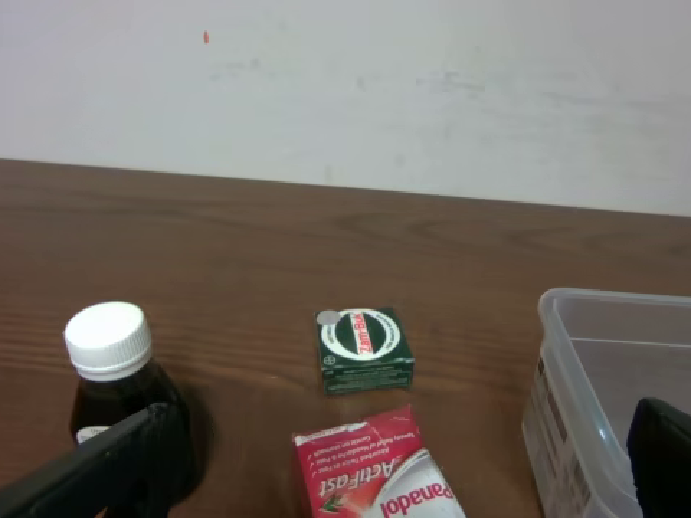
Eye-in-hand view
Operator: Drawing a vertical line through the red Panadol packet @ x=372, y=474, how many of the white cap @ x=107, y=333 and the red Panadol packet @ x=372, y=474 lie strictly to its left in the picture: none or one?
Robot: one
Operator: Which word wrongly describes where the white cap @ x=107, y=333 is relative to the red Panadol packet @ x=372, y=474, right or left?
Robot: right
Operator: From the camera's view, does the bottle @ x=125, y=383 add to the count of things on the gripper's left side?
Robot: yes
